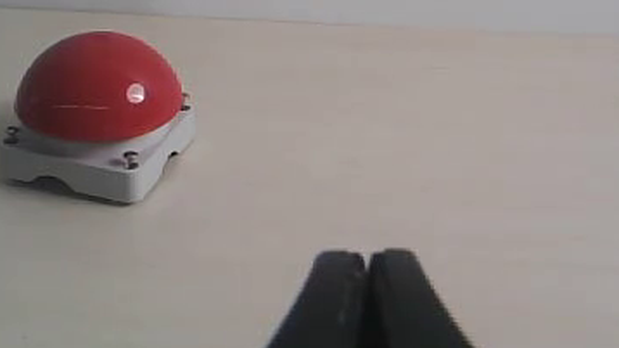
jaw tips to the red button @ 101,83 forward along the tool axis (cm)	32.8
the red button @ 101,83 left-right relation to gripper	left
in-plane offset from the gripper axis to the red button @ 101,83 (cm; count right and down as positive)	(-13.7, 9.0)
